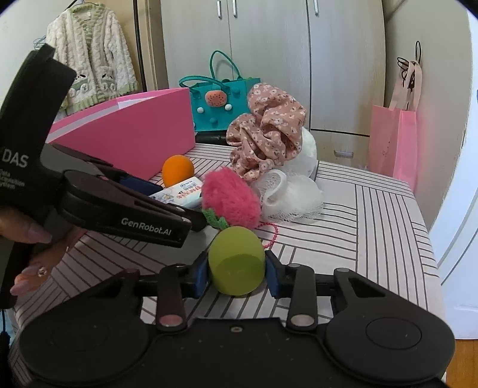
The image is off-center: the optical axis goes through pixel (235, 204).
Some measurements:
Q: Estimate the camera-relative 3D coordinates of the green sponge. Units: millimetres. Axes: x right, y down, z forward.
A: (1, 33, 123)
